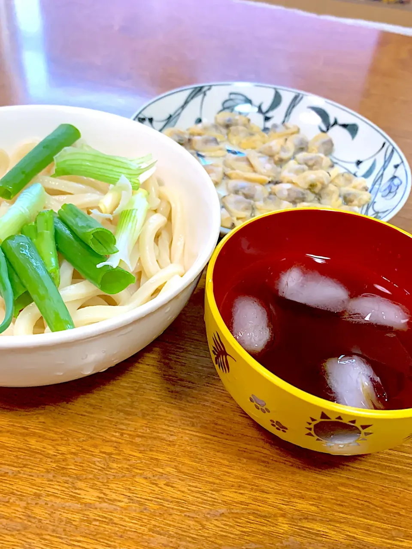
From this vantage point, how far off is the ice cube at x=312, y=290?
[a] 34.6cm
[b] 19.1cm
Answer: [a] 34.6cm
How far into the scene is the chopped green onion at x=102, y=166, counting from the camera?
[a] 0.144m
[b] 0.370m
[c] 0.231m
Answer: [b] 0.370m
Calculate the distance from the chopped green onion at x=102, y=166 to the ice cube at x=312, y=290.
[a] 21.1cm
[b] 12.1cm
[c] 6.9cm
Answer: [b] 12.1cm
